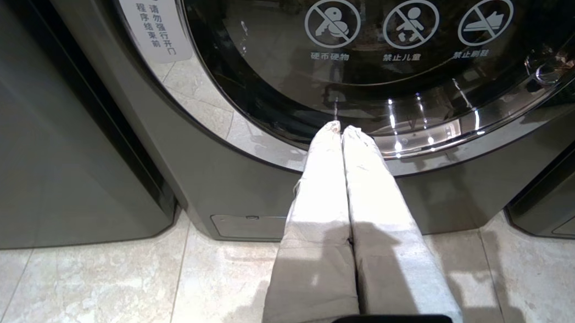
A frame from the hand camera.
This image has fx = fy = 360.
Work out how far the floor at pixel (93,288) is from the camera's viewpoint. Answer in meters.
about 0.78 m
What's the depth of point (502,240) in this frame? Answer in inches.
about 31 in
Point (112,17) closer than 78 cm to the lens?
yes
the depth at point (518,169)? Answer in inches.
about 22 in
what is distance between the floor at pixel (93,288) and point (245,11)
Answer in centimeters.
about 71 cm
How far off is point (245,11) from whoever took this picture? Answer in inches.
about 13 in
